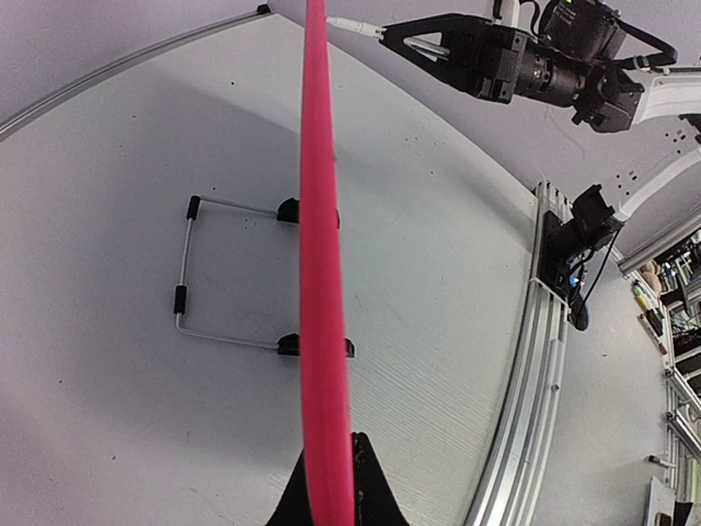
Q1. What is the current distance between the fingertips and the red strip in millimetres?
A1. 45 millimetres

